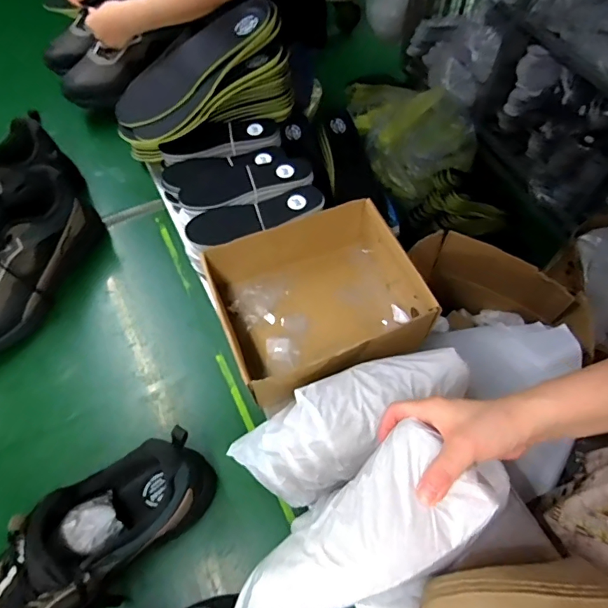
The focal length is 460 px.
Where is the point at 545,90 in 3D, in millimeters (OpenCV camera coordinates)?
(755, -666, 1416)

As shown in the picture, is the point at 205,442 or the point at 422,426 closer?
the point at 422,426

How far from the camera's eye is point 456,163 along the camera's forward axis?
1550 millimetres

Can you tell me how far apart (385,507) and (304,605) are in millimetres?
95

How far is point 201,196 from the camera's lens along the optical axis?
2.380 ft

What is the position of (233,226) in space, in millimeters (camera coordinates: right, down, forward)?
(-104, -114, 682)

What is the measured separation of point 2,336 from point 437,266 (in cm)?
92.6

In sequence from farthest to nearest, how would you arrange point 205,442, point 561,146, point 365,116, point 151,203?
point 365,116 > point 561,146 > point 151,203 > point 205,442

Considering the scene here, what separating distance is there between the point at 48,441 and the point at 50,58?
752mm

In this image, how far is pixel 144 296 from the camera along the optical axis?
75.1 centimetres

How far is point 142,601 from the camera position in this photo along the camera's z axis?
53.3 centimetres

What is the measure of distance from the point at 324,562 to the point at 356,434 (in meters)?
0.148

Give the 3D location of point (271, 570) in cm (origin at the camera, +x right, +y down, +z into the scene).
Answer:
(-2.6, 21.7, 37.6)

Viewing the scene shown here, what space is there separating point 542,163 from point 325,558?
1461 mm

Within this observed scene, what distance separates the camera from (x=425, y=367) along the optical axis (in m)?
0.518

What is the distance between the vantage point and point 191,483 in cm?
52.5

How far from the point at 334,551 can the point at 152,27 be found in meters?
0.885

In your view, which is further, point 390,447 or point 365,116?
point 365,116

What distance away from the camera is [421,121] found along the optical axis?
1.532m

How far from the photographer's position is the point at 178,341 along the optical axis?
71.5 cm

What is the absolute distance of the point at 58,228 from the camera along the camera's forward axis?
0.696 metres

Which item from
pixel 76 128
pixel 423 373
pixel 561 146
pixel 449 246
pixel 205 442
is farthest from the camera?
pixel 561 146

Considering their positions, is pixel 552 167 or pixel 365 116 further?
pixel 365 116
